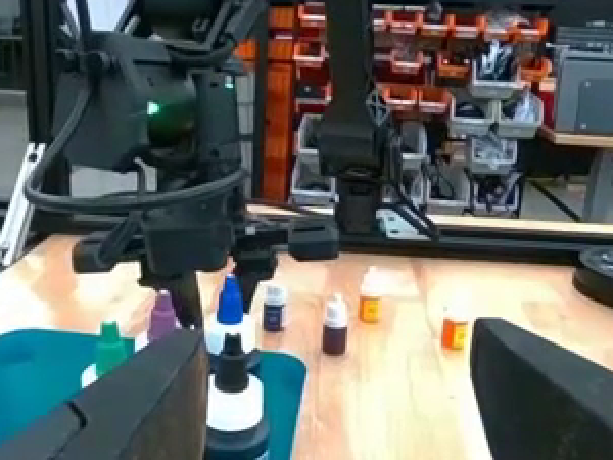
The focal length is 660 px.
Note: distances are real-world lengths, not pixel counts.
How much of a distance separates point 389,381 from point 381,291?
17.8cm

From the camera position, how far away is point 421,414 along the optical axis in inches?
18.10

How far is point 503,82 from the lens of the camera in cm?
223.3

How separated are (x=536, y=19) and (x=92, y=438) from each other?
2.38m

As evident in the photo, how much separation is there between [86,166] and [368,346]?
28.9 centimetres

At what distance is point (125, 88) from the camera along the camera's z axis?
0.35m

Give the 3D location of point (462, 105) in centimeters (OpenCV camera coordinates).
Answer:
(54.0, -43.1, 232.2)

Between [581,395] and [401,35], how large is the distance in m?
2.32

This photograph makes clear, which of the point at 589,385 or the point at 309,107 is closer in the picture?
the point at 589,385

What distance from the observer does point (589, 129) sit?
7.474 feet

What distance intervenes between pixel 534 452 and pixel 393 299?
570mm

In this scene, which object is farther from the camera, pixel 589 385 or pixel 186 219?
pixel 186 219

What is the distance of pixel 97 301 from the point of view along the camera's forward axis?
612 mm

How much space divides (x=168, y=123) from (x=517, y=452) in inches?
12.61

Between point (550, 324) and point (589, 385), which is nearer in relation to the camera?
point (589, 385)

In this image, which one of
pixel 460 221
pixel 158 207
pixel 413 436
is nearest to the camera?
pixel 158 207

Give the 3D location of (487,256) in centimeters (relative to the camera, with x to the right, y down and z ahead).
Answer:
(20.9, 3.1, 77.7)

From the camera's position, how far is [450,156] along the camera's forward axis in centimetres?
240.4

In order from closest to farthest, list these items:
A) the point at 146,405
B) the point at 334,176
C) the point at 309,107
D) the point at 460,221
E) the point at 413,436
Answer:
1. the point at 146,405
2. the point at 413,436
3. the point at 334,176
4. the point at 460,221
5. the point at 309,107

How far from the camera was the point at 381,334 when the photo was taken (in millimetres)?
576

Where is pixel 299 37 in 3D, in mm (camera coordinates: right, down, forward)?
(-30, -741, 2562)

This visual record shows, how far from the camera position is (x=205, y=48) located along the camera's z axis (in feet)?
1.28

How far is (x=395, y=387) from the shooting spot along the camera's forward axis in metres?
0.49
